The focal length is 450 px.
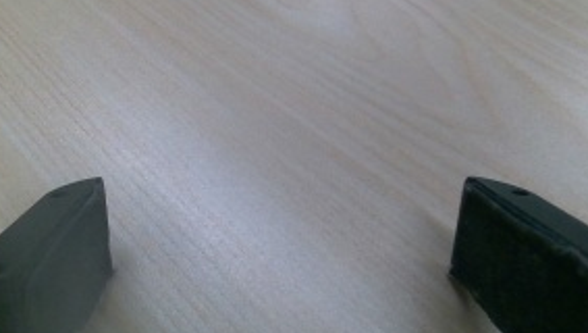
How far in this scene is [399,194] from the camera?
0.12m

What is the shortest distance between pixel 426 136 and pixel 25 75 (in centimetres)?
11.5

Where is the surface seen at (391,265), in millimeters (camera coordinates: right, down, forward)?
(22, 23, 107)

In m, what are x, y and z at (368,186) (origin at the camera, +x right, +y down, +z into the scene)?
(0.018, 0.005, 0.117)

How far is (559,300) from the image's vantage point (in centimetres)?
6.9

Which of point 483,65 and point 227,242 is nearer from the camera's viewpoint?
point 227,242

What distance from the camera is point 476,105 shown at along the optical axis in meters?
0.13

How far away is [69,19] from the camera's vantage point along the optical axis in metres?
0.14

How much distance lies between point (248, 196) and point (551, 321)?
0.07 m

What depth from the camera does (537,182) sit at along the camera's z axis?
0.12 metres

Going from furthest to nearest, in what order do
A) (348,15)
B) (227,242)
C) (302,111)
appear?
1. (348,15)
2. (302,111)
3. (227,242)

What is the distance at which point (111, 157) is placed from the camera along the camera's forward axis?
0.374 feet

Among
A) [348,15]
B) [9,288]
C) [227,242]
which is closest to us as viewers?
[9,288]

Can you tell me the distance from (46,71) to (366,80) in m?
0.09

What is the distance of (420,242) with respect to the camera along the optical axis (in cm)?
11.1

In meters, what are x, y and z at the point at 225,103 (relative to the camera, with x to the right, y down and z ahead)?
(-0.019, -0.018, 0.126)

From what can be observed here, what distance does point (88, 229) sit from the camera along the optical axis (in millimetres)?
77

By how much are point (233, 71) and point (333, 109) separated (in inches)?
1.22

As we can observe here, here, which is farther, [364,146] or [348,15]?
[348,15]

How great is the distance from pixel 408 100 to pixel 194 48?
0.06m

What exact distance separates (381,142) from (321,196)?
2.4cm

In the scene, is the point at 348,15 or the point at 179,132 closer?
the point at 179,132

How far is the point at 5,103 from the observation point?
4.68 inches
